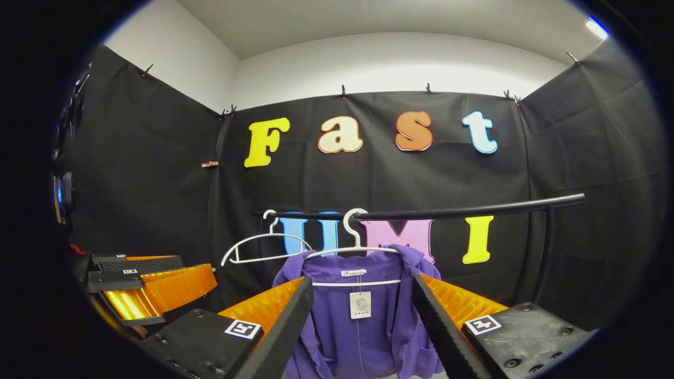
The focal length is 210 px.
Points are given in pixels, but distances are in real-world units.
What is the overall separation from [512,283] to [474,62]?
1934 millimetres

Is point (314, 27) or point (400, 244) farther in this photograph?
point (314, 27)

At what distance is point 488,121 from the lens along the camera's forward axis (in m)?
0.876

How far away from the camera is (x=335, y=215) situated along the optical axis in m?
0.457

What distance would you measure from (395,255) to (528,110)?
4.341 feet

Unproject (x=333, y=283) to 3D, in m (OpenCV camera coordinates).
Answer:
(-0.011, 0.226, 0.400)

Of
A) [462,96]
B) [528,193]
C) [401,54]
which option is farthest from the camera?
[401,54]

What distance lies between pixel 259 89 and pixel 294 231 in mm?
1400

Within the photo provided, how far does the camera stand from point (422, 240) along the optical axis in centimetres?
81.6

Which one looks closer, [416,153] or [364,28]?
[416,153]

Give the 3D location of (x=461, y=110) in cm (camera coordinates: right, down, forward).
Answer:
(67.8, -49.7, 91.7)

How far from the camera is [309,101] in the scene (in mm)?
1072

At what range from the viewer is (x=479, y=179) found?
32.74 inches

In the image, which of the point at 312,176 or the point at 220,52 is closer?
the point at 312,176

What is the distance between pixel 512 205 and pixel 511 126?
109.1 centimetres

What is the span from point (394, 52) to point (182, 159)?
5.939 feet

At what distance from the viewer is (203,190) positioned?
0.988 meters

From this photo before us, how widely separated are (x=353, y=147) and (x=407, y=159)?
0.265 metres

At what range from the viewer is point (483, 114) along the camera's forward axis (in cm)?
89.1

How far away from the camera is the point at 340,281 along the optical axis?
40.4 centimetres

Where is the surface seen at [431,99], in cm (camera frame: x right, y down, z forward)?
(51.1, -56.1, 95.8)

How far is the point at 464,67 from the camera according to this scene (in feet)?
3.924

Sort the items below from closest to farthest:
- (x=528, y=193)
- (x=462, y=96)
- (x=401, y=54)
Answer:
1. (x=528, y=193)
2. (x=462, y=96)
3. (x=401, y=54)
